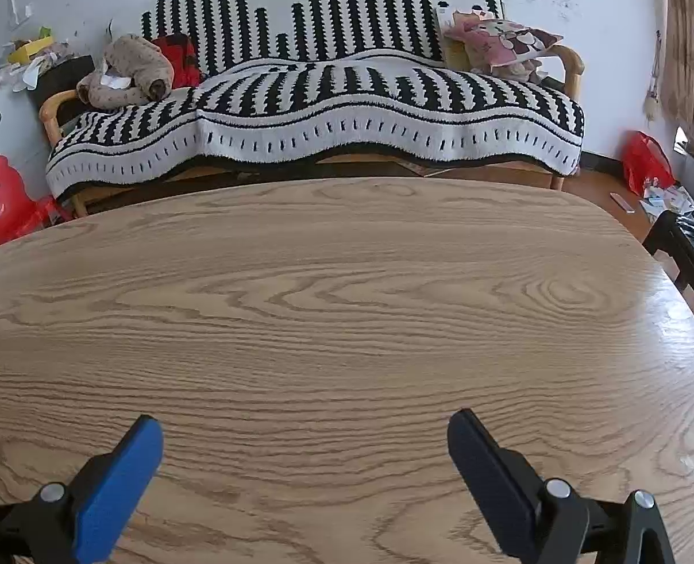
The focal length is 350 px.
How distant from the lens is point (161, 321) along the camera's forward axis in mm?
264

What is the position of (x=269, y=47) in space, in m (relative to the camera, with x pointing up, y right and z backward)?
(0.882, -0.256, -1.076)

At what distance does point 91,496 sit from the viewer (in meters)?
0.05

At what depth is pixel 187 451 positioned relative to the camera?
0.597 ft

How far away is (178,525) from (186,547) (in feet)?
0.05

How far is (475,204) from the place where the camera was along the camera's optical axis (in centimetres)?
38.4

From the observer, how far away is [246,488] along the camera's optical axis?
167 mm

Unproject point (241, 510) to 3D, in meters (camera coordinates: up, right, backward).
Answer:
(-0.125, -0.056, -0.157)

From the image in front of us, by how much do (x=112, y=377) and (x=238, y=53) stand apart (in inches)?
50.87

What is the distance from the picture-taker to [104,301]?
0.28m

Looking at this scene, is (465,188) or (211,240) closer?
(211,240)

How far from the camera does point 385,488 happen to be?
169mm

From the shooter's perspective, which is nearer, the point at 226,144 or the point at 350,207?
the point at 350,207

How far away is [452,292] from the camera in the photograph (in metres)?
0.28

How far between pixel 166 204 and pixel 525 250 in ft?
1.42

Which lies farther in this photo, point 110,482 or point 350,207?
point 350,207

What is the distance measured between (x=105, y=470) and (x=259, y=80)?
103.5 centimetres

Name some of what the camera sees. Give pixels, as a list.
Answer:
- red bag (647, 164)
